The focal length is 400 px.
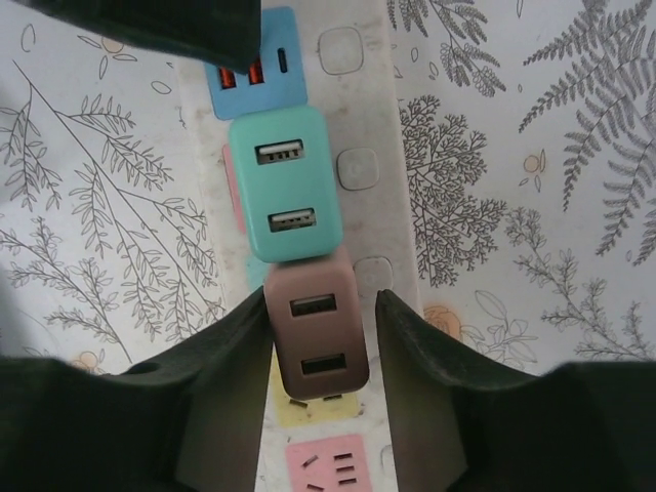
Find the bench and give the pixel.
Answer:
[533,256]

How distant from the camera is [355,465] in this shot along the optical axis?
0.571 ft

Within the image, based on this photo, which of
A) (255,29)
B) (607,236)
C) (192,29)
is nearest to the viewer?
(192,29)

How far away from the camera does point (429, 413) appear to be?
0.239ft

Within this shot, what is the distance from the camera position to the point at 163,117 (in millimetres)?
172

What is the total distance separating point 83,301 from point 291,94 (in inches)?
5.34

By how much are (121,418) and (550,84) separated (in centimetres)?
20.0

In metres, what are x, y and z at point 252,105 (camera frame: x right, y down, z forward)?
(-0.028, -0.050, 0.143)

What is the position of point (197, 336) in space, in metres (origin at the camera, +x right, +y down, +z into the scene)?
(-0.032, 0.022, 0.096)

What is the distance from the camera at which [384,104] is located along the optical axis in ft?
0.481

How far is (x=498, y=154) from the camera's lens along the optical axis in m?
0.181

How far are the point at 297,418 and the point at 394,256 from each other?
7.9cm

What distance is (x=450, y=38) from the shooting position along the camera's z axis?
0.171m

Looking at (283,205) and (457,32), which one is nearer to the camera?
(283,205)

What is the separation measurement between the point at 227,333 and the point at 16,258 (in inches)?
5.70

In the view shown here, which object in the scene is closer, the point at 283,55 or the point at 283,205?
the point at 283,205

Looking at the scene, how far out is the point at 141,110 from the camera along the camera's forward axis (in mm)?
171

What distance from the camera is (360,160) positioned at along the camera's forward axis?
0.150 metres
